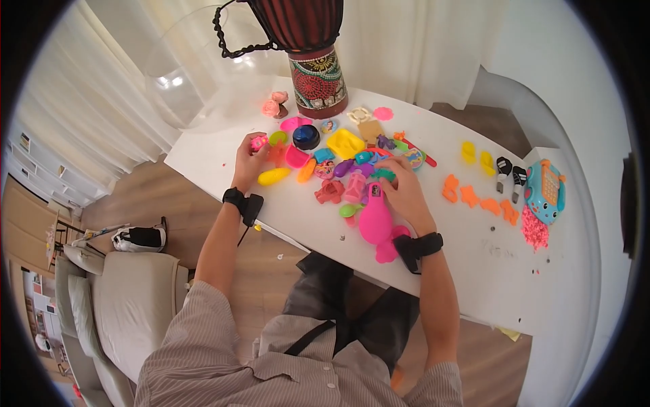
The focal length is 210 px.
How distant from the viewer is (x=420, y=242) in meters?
0.34

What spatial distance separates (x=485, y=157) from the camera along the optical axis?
0.41 m

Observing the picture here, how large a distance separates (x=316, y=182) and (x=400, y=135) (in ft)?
0.79

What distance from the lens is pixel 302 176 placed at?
46.7cm

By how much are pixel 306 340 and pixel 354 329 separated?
12.2 centimetres

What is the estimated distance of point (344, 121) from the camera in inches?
20.22

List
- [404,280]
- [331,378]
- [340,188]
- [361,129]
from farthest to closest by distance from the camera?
[361,129] > [340,188] > [404,280] > [331,378]

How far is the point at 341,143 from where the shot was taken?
0.49m

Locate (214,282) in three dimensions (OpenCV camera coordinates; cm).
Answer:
(-18.2, 13.2, 30.8)

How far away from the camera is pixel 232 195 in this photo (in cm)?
41.0

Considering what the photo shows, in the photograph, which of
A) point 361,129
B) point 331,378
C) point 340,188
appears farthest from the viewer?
point 361,129

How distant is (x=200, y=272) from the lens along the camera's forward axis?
0.30 m

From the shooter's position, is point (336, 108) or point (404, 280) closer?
point (404, 280)

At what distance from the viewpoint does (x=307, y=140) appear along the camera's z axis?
485 millimetres

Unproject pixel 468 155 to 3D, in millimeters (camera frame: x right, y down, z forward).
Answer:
(374, -126, 420)

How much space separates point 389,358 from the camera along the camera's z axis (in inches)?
14.90

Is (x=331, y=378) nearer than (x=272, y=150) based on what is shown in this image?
Yes

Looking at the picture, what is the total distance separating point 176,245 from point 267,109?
115.8 centimetres

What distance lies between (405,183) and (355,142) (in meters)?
0.18

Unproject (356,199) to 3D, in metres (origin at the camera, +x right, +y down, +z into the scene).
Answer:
(0.074, -0.012, 0.426)

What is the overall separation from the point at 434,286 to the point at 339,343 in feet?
0.79

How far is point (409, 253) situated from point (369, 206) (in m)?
0.12
